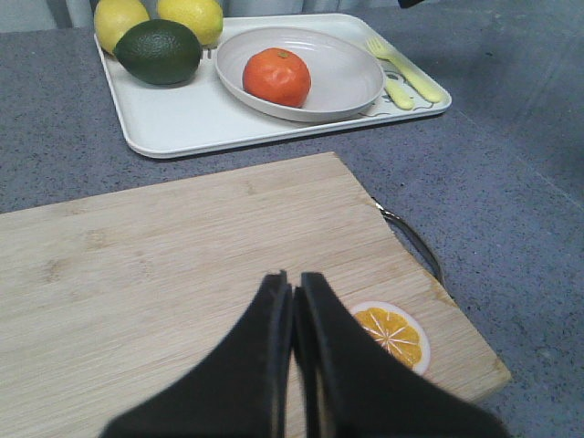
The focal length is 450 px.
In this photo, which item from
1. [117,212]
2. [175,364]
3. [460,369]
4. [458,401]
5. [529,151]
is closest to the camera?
[458,401]

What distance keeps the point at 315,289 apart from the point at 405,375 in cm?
4.0

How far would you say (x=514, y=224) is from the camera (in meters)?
0.41

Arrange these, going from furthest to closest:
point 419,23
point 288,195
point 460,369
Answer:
point 419,23
point 288,195
point 460,369

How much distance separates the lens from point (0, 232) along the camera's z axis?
0.31 meters

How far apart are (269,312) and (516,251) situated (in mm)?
348

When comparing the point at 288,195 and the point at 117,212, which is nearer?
the point at 117,212

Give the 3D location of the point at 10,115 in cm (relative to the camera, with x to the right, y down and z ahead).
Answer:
(-26.6, -7.9, 42.6)

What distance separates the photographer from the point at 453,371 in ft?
0.92

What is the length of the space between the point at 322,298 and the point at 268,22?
609 millimetres

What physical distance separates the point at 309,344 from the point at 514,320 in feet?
0.96

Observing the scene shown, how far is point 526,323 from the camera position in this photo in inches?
13.08

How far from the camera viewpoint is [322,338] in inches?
3.36

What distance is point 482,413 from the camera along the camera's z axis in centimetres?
6.2

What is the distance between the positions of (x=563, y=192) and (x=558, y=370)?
21.1 cm

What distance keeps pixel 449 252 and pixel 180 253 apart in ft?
0.71

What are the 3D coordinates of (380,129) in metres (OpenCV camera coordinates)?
(0.097, -0.077, 0.495)

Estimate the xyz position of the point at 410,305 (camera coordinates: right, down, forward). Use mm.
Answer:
(81, 74, 311)

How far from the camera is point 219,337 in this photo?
27.7cm

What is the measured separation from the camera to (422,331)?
11.61 inches

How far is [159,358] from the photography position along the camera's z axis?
26.3 cm

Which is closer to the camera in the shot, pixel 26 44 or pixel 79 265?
pixel 79 265

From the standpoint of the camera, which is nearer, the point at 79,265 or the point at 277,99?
the point at 79,265
